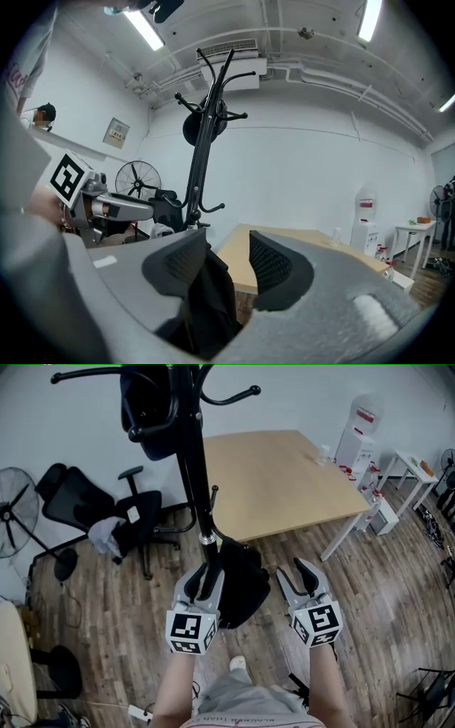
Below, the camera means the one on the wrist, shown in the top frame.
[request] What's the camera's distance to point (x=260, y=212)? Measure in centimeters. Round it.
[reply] The depth is 124cm.
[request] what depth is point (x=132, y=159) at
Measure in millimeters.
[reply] Somewhere near 1880mm.
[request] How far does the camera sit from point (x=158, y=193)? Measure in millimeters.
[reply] 1303mm.
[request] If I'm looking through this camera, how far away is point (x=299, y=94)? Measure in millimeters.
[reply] Its depth is about 1317mm.
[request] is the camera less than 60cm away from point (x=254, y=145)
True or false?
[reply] False
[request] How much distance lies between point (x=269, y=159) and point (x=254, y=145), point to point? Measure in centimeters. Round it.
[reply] ~29cm
